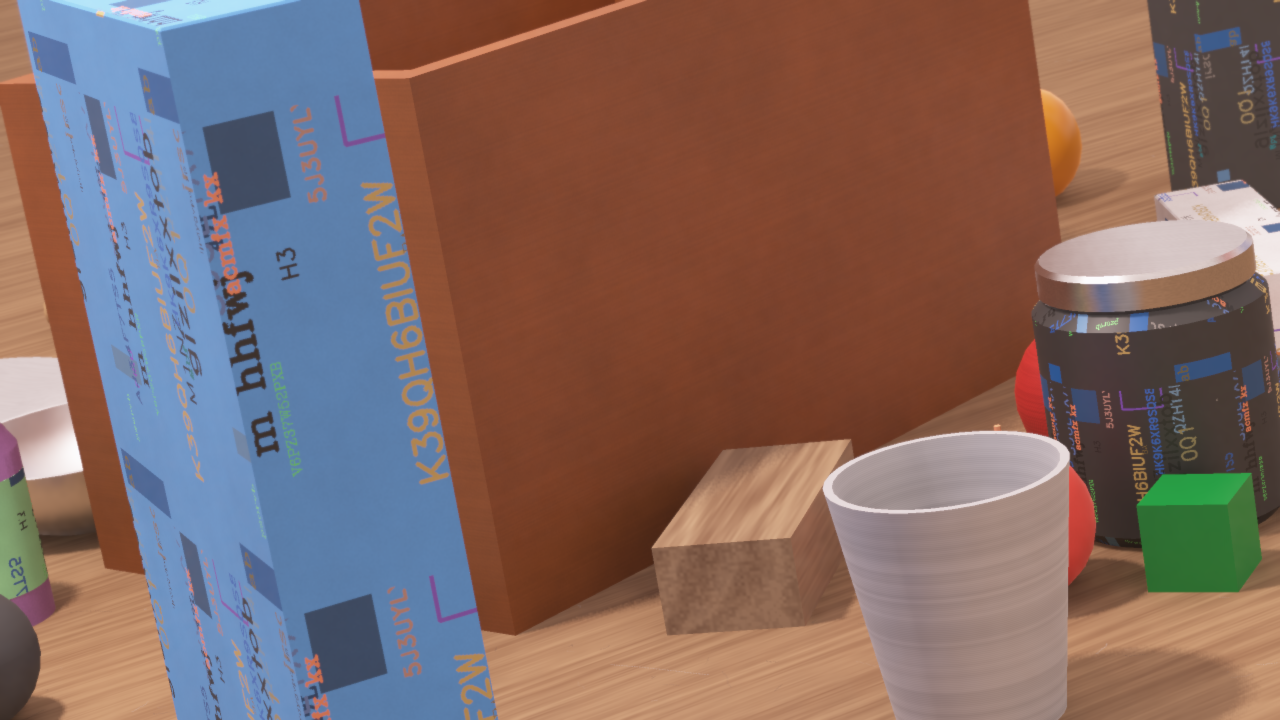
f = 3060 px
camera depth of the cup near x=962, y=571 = 973 mm
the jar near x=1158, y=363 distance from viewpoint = 1125 mm
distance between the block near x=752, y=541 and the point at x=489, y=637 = 119 mm
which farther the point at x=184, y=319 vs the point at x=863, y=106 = The point at x=863, y=106
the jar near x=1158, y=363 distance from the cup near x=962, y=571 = 188 mm
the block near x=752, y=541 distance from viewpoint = 1130 mm
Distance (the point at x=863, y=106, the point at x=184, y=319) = 519 mm
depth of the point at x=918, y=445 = 1040 mm
